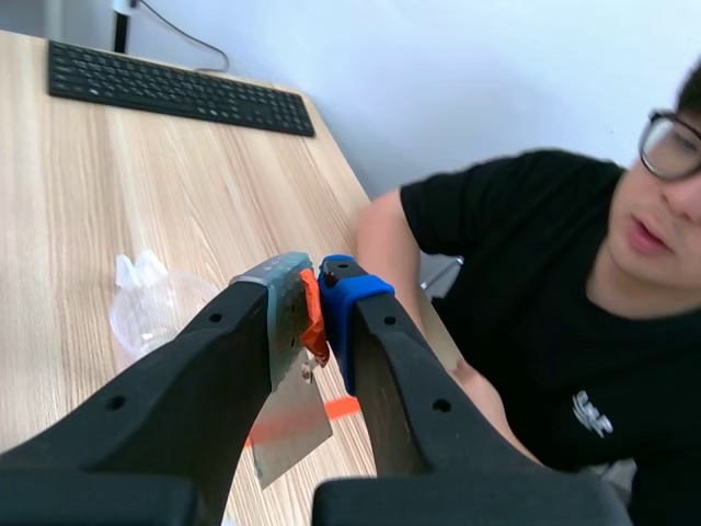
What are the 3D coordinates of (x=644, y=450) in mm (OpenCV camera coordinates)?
(334, 222, 492)

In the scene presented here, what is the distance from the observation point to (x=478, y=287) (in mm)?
613

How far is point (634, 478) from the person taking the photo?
507 millimetres

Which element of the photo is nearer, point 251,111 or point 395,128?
point 251,111

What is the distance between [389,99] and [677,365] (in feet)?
2.15

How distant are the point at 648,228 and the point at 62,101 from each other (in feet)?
2.38

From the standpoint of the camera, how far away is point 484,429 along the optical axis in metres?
0.06

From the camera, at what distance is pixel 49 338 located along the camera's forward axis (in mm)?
389

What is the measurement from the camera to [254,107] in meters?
0.76

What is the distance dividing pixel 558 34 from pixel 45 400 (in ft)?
2.79

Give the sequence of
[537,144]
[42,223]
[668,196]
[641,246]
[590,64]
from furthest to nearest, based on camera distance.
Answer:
[537,144] > [590,64] > [42,223] > [641,246] > [668,196]

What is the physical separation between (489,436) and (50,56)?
0.78 m

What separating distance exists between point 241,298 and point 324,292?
28mm

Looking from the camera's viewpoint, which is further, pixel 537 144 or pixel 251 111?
pixel 537 144

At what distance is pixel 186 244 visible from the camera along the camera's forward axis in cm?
52.3

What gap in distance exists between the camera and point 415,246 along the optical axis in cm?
61.4

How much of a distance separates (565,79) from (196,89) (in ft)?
2.08

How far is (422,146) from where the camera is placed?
2.934 feet

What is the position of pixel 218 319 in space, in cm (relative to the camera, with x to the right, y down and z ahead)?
(-2.9, 1.2, 8.9)

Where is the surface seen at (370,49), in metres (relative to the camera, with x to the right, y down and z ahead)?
(0.025, -0.399, 0.809)

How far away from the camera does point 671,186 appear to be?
35.7 centimetres

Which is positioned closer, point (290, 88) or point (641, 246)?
point (641, 246)

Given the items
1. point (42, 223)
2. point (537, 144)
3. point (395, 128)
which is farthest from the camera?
point (395, 128)
